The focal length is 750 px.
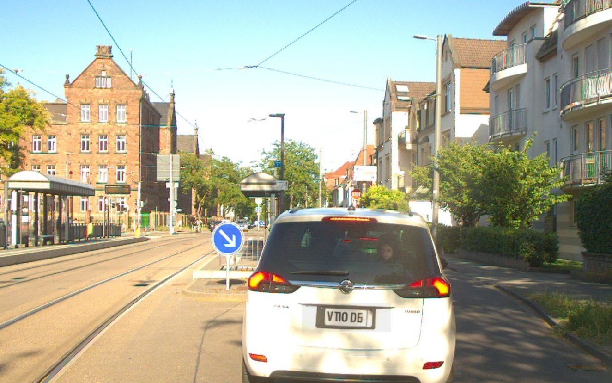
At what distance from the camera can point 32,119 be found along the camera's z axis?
57.7 meters

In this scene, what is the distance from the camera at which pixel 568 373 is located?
25.8ft

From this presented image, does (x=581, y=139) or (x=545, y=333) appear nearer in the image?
(x=545, y=333)

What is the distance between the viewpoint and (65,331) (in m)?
10.3

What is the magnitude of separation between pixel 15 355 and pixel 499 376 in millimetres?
5347

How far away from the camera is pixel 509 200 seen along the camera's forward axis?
28847 mm

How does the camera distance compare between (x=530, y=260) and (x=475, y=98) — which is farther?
(x=475, y=98)

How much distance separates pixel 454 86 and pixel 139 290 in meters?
37.5

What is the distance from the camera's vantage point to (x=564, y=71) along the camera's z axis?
102ft

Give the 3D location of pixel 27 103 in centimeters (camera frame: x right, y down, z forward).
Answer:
(-2066, -621, 5586)

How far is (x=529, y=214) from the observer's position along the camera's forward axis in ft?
94.8

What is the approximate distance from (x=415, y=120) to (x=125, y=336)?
2212 inches

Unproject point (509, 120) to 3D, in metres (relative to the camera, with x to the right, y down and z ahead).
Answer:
(10.47, -3.44, 38.31)

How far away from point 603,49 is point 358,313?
24.9m

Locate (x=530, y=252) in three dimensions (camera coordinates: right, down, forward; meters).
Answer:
(7.05, 1.83, 23.31)

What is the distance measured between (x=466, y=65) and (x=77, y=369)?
4535cm

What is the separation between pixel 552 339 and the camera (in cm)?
1048

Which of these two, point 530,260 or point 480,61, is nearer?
point 530,260

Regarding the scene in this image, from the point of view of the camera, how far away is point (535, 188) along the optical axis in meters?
27.6

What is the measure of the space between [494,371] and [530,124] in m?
28.6

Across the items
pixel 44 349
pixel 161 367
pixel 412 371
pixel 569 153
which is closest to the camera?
pixel 412 371

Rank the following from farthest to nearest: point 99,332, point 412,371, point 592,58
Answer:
point 592,58 > point 99,332 > point 412,371

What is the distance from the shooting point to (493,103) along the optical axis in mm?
40767
